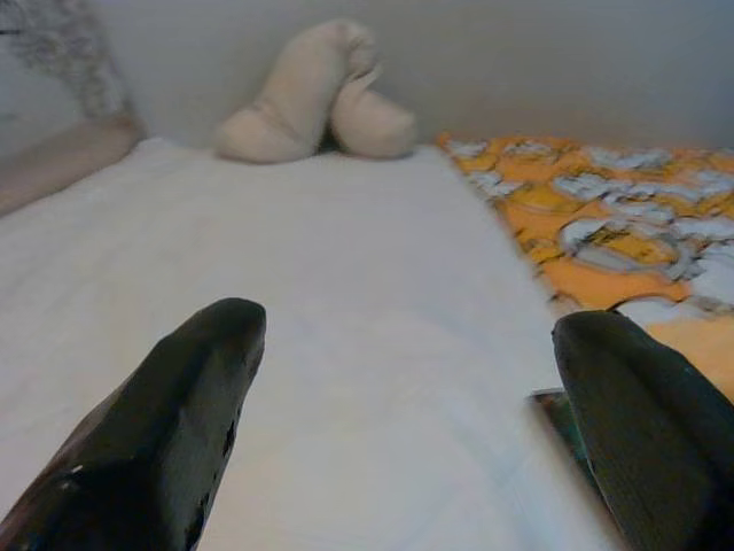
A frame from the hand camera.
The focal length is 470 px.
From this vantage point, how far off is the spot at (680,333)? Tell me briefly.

447 mm.

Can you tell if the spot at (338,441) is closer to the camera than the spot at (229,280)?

yes

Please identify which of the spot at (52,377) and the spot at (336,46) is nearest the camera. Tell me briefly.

Closer: the spot at (52,377)

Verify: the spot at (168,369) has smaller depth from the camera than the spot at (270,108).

yes

